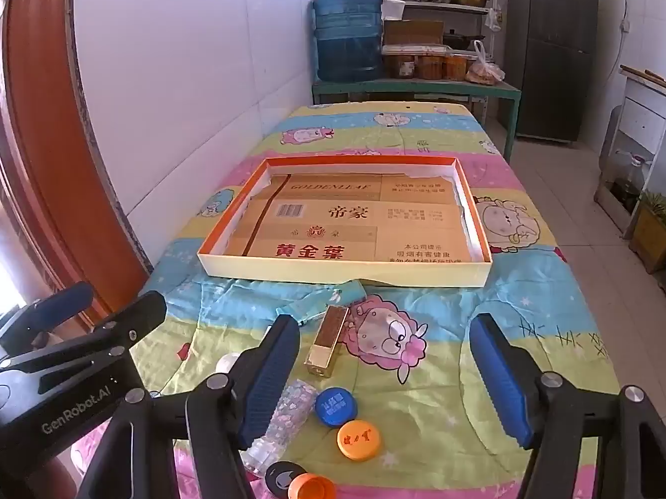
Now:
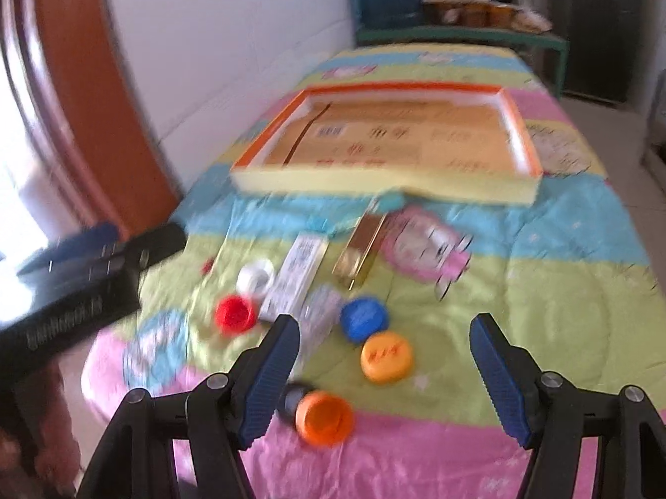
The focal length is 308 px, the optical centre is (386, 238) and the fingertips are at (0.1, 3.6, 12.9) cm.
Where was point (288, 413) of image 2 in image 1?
[280, 487]
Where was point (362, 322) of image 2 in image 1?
[335, 409]
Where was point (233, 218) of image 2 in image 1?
[203, 302]
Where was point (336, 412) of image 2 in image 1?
[321, 488]
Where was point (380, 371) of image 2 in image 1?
[354, 452]
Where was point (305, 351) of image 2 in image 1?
[286, 438]
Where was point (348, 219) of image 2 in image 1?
[314, 310]
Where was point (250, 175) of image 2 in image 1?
[216, 259]
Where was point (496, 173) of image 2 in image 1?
[449, 257]
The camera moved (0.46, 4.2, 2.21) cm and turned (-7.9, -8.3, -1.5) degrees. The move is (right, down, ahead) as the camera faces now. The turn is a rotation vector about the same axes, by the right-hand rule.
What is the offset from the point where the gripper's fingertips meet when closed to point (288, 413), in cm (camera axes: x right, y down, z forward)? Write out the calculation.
Match in image 1: (280, 487)
Lens distortion: too large to triangulate
Depth ≈ 14.8 cm
Right of the camera ≈ -5.6 cm
Down from the camera ≈ 10.0 cm
Offset = (right, down, depth) - fingertips = (-5.6, 10.0, 14.8) - (0.1, 3.6, 12.9) = (-5.7, 6.4, 1.9) cm
Between the fingers? no
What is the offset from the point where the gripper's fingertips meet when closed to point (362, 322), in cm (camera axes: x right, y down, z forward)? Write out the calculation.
Match in image 1: (335, 409)
Lens distortion: too large to triangulate
Depth ≈ 18.5 cm
Right of the camera ≈ -1.5 cm
Down from the camera ≈ 5.2 cm
Offset = (right, down, depth) - fingertips = (-1.5, 5.2, 18.5) - (0.1, 3.6, 12.9) = (-1.6, 1.6, 5.6) cm
Between the fingers? no
